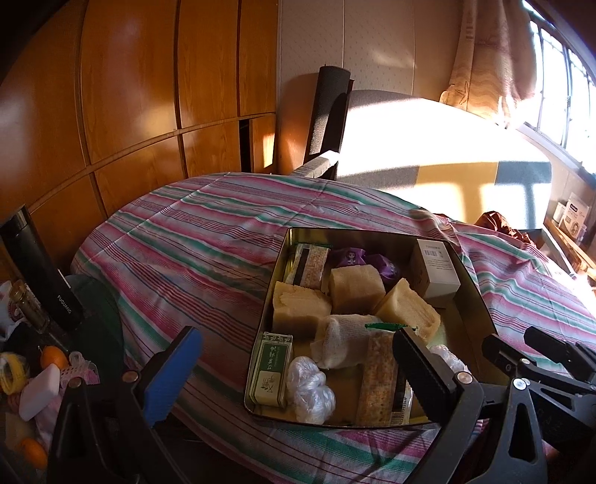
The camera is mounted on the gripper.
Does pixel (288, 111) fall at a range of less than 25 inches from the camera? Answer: No
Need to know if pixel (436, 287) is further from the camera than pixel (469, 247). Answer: No
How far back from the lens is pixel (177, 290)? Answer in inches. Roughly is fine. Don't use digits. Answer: Twelve inches
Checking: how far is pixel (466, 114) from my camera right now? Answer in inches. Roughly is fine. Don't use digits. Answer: Twenty-six inches
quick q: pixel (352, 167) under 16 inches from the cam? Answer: No
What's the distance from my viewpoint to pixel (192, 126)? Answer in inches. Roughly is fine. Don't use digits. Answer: Twenty-nine inches
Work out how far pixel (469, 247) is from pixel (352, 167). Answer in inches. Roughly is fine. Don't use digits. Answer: Twenty-eight inches
